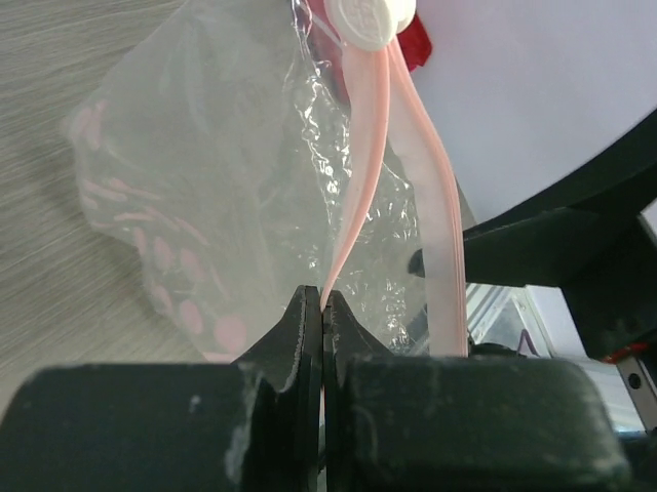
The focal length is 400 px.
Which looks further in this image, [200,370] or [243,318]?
[243,318]

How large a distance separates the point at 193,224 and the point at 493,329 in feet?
1.812

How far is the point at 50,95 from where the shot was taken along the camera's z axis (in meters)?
0.358

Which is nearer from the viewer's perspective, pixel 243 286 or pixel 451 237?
pixel 451 237

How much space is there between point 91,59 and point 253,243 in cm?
23.7

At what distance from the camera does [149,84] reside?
0.413 m

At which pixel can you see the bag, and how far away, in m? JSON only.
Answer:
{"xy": [195, 195], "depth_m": 0.429}

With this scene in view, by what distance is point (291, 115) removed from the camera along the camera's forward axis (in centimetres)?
49.1

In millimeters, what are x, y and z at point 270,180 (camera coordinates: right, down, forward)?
(-69, -79, 473)

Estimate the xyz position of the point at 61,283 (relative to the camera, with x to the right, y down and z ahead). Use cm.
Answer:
(-23.4, 3.1, 34.8)

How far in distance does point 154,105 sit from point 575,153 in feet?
1.945

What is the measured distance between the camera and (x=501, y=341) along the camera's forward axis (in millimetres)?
729

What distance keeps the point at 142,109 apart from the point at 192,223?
4.96 inches

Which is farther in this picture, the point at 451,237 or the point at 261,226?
the point at 261,226

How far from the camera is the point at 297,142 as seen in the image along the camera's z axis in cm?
49.1

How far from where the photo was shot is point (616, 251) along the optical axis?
167 mm

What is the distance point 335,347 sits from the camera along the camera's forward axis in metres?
0.089

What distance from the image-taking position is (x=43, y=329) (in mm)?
337
